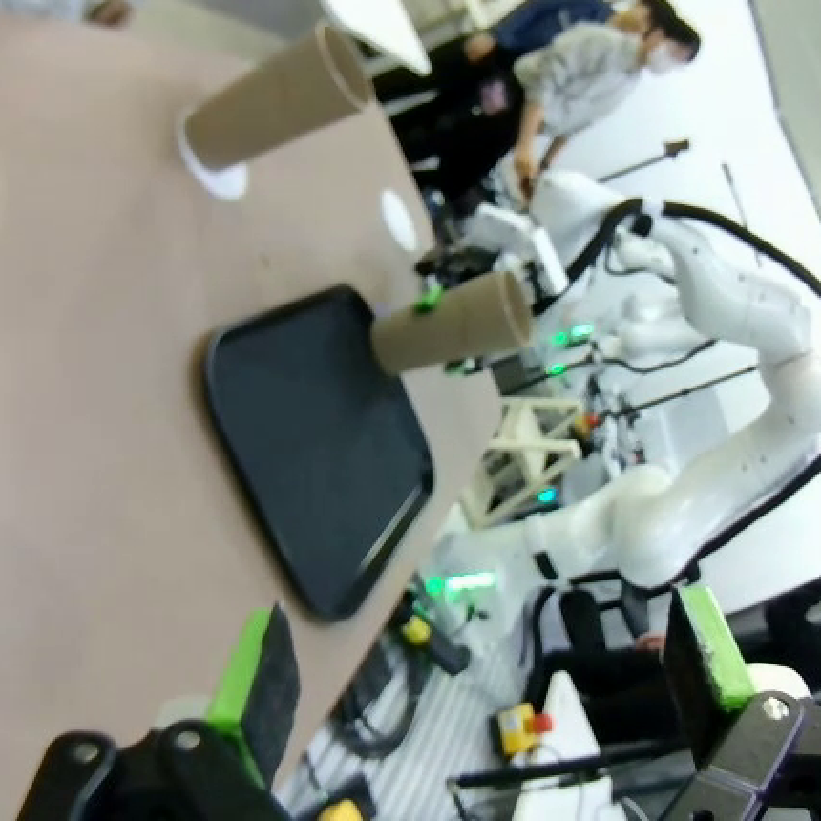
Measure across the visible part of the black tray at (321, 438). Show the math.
Real span: about 26.3 cm
Edge pixels: (269, 314), (380, 572)
Apparent span = sqrt((380 - 269)^2 + (572 - 314)^2) = 281 px
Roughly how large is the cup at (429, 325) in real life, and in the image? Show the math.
Real span: about 17.9 cm
Edge pixels: (370, 338), (529, 305)
Apparent span = sqrt((529 - 370)^2 + (338 - 305)^2) = 162 px
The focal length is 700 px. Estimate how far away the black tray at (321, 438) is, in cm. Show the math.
Distance from the camera = focal length * real span / apparent span = 700 * 26.3 / 281 = 65.5 cm
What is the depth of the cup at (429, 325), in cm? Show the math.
Distance from the camera = focal length * real span / apparent span = 700 * 17.9 / 162 = 77.3 cm
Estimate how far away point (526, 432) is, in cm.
224.6
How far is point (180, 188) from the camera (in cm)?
56.0
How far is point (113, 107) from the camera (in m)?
0.502
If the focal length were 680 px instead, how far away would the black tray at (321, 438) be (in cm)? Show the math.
Distance from the camera = focal length * real span / apparent span = 680 * 26.3 / 281 = 63.6 cm
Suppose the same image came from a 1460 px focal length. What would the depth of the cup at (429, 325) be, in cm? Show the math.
Distance from the camera = focal length * real span / apparent span = 1460 * 17.9 / 162 = 161.3 cm
